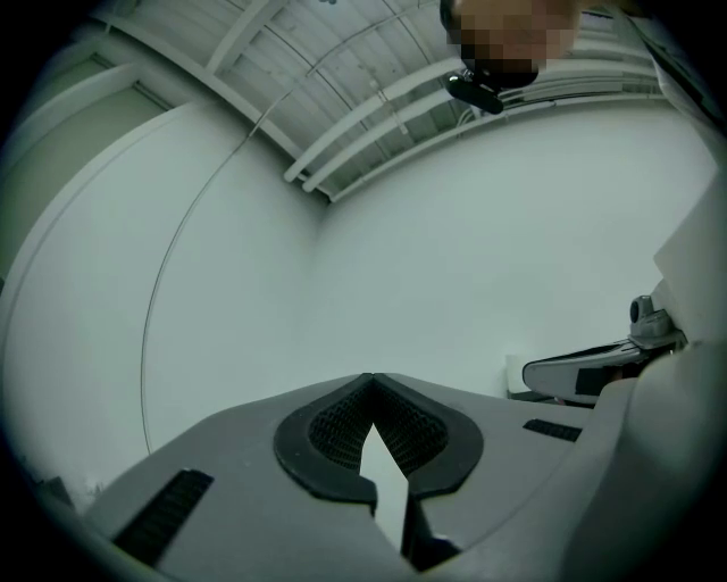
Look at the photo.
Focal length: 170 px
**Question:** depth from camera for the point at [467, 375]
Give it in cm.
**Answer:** ~42.9 centimeters.

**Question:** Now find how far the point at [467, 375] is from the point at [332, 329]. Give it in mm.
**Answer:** ~619 millimeters.

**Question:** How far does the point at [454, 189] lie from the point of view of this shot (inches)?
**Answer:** ~29.0 inches.

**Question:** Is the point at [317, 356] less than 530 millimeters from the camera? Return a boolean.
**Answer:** False

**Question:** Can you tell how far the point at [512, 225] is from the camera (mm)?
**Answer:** ~505 millimeters.

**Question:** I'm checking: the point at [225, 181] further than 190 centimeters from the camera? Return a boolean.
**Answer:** False

